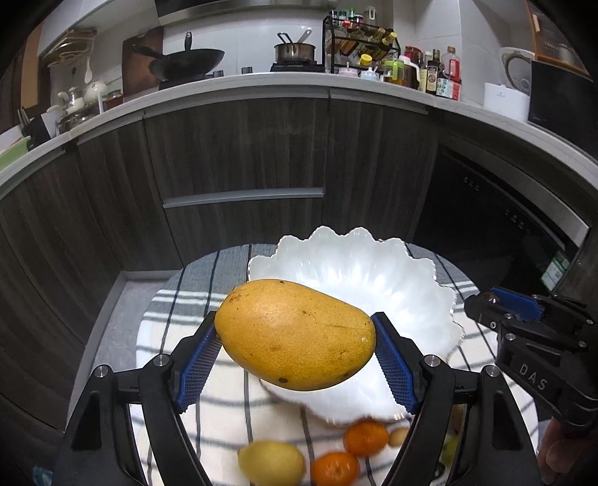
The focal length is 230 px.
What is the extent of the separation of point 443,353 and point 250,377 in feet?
0.751

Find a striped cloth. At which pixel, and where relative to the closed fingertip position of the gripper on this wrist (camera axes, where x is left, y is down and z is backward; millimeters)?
[179,305], offset (183, 46, -191)

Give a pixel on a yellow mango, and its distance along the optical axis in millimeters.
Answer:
(295, 335), 91 millimeters

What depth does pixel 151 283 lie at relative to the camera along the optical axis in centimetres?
98.3

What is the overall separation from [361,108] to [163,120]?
615mm

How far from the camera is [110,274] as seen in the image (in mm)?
822

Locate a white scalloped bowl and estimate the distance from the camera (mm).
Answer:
(373, 277), 349 mm

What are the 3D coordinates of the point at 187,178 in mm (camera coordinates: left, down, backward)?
(365, -254, -683)

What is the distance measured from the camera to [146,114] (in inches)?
20.08

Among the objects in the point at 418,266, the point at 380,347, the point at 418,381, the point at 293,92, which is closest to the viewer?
the point at 418,381

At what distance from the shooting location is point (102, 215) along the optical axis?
0.699 meters

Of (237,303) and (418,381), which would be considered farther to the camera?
(237,303)

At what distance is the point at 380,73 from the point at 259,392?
1.099 meters

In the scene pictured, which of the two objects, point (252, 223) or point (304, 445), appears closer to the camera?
point (304, 445)

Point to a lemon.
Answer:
(271, 464)

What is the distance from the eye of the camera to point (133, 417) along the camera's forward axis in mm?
175

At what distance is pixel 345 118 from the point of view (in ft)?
1.991

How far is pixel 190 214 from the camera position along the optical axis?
2.525 ft

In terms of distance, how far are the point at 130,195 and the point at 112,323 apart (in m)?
0.598

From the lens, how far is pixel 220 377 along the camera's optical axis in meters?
0.241

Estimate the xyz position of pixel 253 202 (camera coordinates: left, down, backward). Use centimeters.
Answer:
(14.8, -17.8, -76.5)
